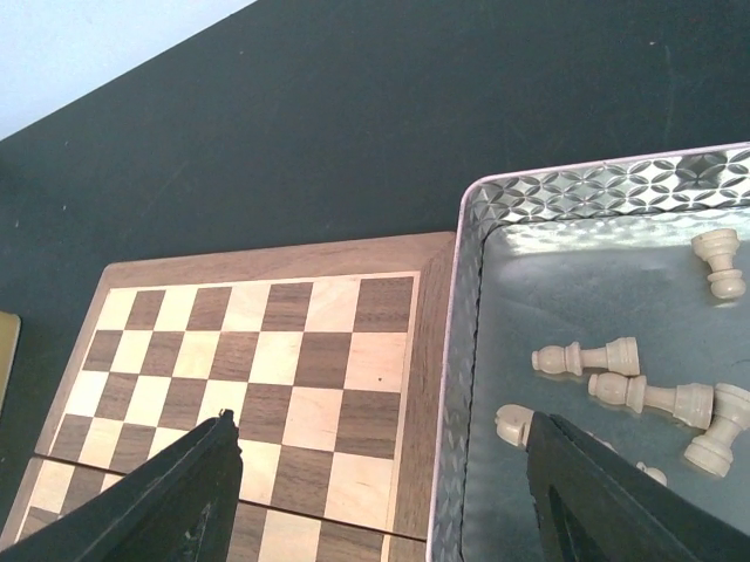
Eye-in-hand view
Along the direction of approach, how far does the square brown-and-tan wooden chessboard @ column 311, row 340 lie ahead of the tips? Tell me briefly. 13.6 cm forward.
Should the hand be moved left or right to match up with the square brown-and-tan wooden chessboard @ column 311, row 340? Tell me briefly. I'm going with left.
